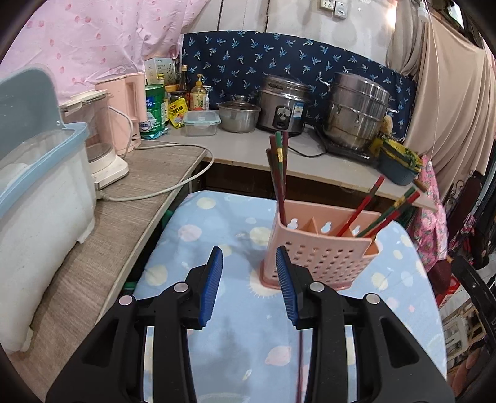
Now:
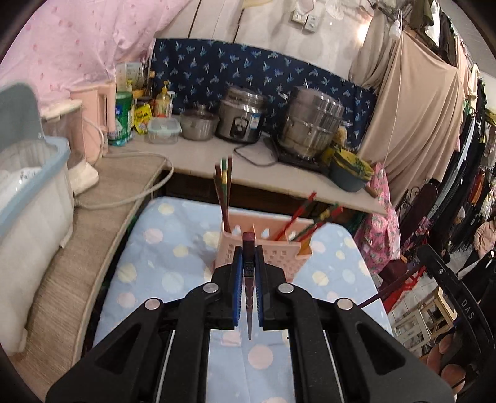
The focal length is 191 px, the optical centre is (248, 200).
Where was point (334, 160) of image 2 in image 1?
[383, 150]
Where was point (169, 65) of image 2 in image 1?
[201, 59]
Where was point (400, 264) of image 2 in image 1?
[445, 265]
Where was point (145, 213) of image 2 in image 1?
[181, 207]
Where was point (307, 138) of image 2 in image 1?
[355, 126]
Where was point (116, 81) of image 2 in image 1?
[147, 76]
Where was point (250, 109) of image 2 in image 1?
[292, 97]
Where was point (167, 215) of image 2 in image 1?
[207, 209]
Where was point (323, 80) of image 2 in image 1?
[362, 67]
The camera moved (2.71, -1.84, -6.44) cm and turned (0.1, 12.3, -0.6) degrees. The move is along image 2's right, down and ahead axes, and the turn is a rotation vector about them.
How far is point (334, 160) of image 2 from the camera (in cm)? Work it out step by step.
Same point in image 1: (383, 150)
Lens distortion: too large to triangulate
Depth ≈ 84.1 cm
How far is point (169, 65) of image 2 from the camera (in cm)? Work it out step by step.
Same point in image 1: (201, 59)
Lens distortion: too large to triangulate
Depth ≈ 84.4 cm
